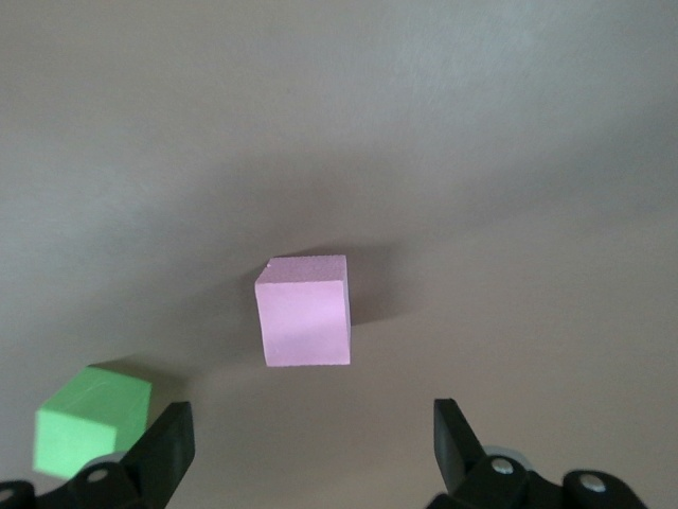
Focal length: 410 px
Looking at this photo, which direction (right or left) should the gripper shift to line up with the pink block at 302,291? left
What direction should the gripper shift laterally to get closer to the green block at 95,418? left
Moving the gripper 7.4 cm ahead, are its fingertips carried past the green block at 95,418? no
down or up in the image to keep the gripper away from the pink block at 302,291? down
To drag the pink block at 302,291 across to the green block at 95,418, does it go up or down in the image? down
